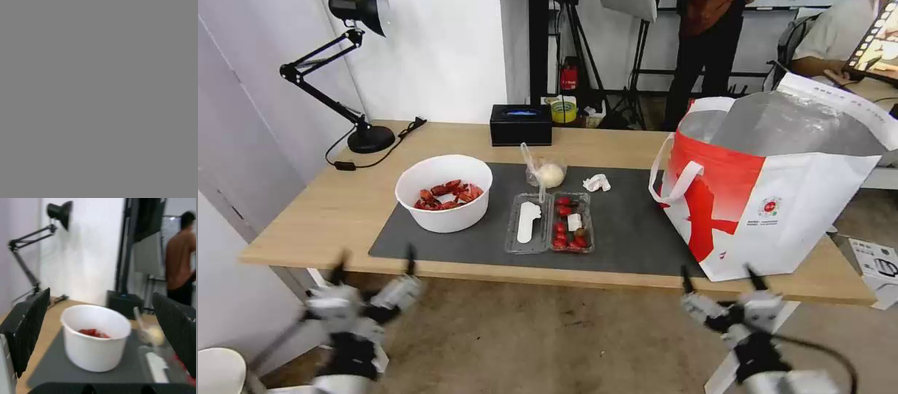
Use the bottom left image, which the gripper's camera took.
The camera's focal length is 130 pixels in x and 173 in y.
Am I right that the bowl at <95, 341> is wider than 9 cm?
Answer:
Yep.
What's the camera's distance to the bowl at <95, 341>? In cm, please.
Answer:
35.0
